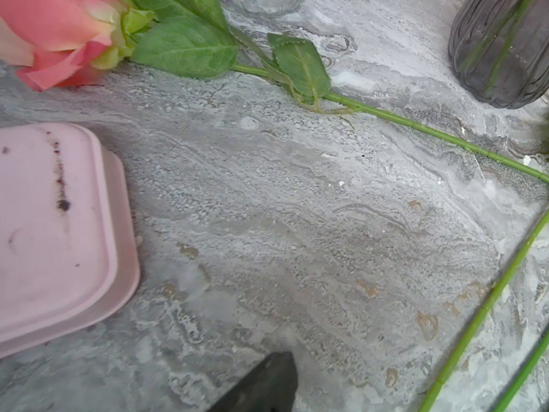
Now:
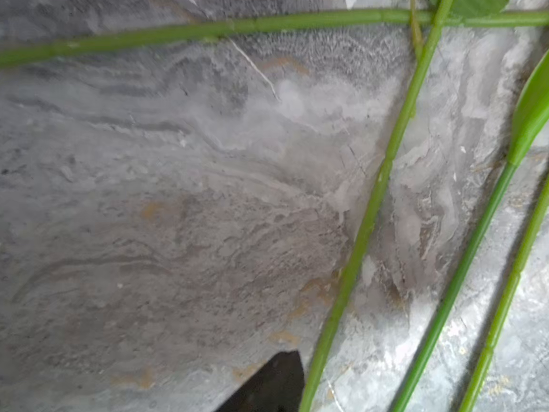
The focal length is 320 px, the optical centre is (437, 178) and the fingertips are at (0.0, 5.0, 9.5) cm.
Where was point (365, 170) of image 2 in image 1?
[516, 238]
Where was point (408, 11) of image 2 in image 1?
out of view
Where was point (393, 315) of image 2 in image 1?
[513, 330]
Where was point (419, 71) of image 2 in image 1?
out of view
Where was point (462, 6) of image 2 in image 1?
out of view
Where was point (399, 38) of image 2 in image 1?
[543, 188]
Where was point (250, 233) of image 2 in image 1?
[453, 239]
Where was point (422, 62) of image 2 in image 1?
out of view
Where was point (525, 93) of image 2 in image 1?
out of view
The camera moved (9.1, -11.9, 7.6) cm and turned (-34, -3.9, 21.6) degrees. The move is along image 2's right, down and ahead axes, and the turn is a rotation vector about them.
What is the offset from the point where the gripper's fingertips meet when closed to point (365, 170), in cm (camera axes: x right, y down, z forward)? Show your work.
In image 1: (516, 238)
Lens distortion: small
With the camera's turn undone = (516, 238) rotated by (34, 3.9, -21.6) degrees = (528, -1)
Shift in y = -1 - 170 = -171 px
Pixels from centre = -1 - 178 = -179 px
Depth = (focal length × move down - pixels from centre × move ahead) / shift = (320 × (-11.9) - (-179) × 7.6) / (-171) = (-3808 - (-1360.4)) / (-171) = -2447.6 / (-171) = 14.3 cm
Right of the camera = (x - centre x) × depth / focal length = (365 - 437) × 14.3 / 320 = -3.2 cm
Down from the camera = (y - centre y) × depth / focal length = (170 - 178) × 14.3 / 320 = -0.4 cm
From the fingertips = (right, down, depth) - fingertips = (-3.2, -0.4, 14.3) - (0.0, 5.0, 9.5) = (-3.2, -5.4, 4.8) cm
If I closed now, would that point be between the fingertips? no
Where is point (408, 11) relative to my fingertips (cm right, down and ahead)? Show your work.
In image 1: out of view, so can't triangulate
Estimated depth ≈ 13.6 cm
Right of the camera ≈ -1.2 cm
Down from the camera ≈ -6.6 cm
From the fingertips = (right, down, depth) - fingertips = (-1.2, -6.6, 13.6) - (0.0, 5.0, 9.5) = (-1.2, -11.6, 4.1) cm
If I closed now, would that point be between the fingertips? no
